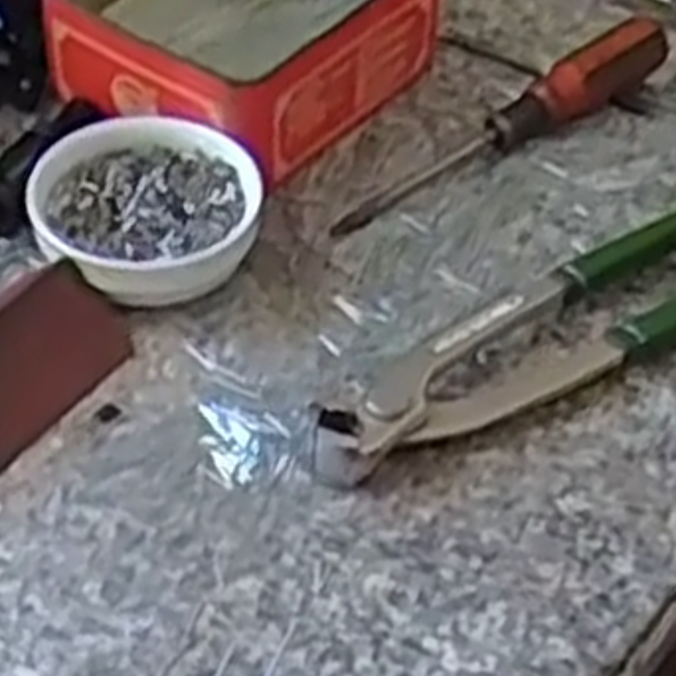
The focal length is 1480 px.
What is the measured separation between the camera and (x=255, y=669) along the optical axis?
0.38 metres

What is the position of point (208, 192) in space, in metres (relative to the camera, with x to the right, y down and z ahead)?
(-0.042, -0.047, 0.486)

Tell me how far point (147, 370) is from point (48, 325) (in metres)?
0.03

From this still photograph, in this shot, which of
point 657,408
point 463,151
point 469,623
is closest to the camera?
point 469,623

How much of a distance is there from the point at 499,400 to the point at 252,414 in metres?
0.07

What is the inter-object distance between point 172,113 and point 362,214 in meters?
0.07

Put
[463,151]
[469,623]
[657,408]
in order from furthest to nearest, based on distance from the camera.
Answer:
[463,151]
[657,408]
[469,623]

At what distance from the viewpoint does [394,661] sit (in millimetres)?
388

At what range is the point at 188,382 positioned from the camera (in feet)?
1.50

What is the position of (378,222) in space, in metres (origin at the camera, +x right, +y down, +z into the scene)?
(0.014, -0.039, 0.508)

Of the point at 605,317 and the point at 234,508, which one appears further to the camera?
the point at 605,317

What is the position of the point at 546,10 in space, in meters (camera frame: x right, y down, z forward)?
(0.084, -0.132, 0.611)

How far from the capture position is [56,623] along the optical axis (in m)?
0.39

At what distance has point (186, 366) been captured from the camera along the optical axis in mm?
460

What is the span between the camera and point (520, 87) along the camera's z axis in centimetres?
57.3

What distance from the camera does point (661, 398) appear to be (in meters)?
0.46

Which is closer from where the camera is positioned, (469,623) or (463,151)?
(469,623)

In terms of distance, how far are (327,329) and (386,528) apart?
0.266ft

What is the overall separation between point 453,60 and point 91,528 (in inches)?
10.11

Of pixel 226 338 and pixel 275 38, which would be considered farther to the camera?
pixel 275 38

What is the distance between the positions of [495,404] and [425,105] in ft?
0.51

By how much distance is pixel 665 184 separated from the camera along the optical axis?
53.6 cm

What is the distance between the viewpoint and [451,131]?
54.9 cm
